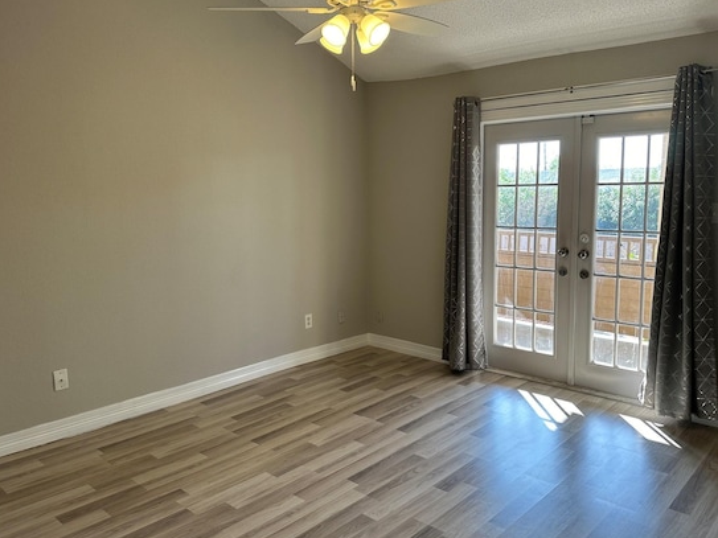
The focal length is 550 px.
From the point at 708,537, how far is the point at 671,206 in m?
2.00

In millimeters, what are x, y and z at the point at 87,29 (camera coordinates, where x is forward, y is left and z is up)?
(3465, 1729, 1527)

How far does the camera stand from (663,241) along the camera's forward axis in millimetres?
3634

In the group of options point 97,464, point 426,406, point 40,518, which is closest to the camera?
point 40,518

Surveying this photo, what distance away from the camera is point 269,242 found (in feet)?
15.4

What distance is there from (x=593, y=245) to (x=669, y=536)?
2221 mm

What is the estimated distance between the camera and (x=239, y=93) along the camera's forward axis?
436 cm

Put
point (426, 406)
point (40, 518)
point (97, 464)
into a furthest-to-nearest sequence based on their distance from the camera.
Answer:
point (426, 406) > point (97, 464) > point (40, 518)

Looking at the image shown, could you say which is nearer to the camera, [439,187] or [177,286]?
[177,286]

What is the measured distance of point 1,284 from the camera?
3226 mm

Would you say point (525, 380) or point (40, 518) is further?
point (525, 380)

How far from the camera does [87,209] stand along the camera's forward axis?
3.55m

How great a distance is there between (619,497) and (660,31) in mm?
2940

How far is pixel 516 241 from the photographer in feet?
15.3

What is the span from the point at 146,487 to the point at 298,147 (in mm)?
3016

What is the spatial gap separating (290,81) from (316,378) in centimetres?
257

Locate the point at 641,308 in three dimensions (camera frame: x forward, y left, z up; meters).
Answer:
(4.01, -2.07, -0.29)

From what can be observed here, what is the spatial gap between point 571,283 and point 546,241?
392mm

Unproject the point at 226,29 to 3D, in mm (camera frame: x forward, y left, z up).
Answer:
(4212, 1025, 1856)

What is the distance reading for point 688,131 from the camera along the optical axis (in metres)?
3.47

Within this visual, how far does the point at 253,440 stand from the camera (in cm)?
352

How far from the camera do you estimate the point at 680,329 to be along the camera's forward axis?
3643 mm

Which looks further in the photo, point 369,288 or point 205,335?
point 369,288
